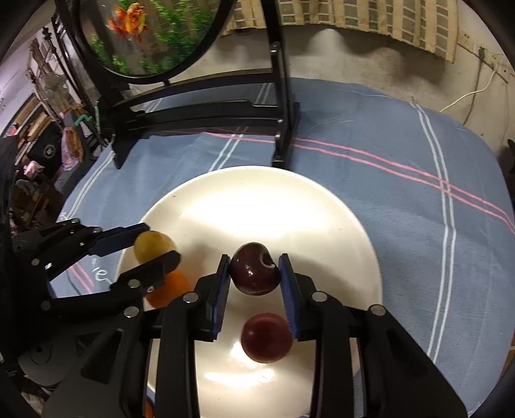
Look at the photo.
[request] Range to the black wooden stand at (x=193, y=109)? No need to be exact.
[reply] 27cm
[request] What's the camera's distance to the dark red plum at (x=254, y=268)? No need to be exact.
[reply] 10cm
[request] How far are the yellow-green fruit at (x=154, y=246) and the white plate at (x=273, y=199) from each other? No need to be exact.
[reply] 12cm
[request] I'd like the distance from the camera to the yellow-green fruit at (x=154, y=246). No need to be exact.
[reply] 14cm
